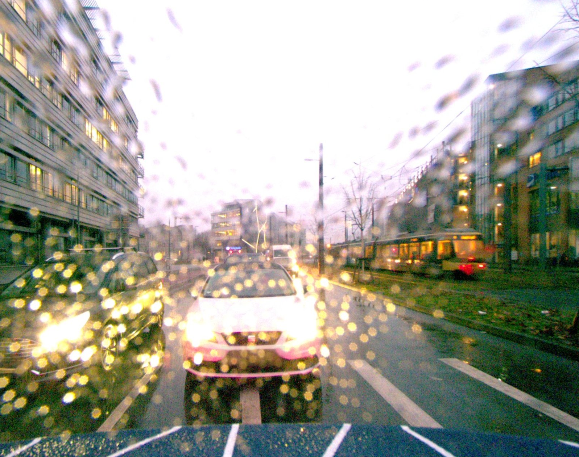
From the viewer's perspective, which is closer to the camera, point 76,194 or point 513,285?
point 513,285

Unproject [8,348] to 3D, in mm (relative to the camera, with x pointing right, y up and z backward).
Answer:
(-3030, -1289, -3010)

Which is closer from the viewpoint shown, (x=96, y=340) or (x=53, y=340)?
(x=53, y=340)

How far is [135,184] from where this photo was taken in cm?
4426

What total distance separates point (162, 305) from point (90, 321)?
311cm

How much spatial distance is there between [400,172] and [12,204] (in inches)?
907

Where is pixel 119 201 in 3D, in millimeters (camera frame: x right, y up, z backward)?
(-19752, 3168, -35618)

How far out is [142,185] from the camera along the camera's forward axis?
160 feet

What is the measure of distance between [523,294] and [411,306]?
7495 mm

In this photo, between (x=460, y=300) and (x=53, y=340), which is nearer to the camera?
(x=53, y=340)

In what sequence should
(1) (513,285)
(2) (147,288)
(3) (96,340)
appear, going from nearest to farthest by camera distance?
(3) (96,340)
(2) (147,288)
(1) (513,285)

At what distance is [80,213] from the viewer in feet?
81.0

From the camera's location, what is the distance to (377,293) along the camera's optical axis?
42.9 ft

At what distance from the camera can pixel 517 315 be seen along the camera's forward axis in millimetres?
9393

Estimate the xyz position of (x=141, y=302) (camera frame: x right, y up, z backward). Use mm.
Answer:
(-2696, -1337, -5527)

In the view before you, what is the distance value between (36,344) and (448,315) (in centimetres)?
839

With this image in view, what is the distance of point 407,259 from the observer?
27.5 meters

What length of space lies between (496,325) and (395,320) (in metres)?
1.94

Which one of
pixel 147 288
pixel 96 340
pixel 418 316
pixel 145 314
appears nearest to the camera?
pixel 96 340

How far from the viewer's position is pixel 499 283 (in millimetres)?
20606

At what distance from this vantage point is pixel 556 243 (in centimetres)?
4881

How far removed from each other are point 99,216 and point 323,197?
2066 centimetres

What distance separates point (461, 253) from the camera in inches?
969
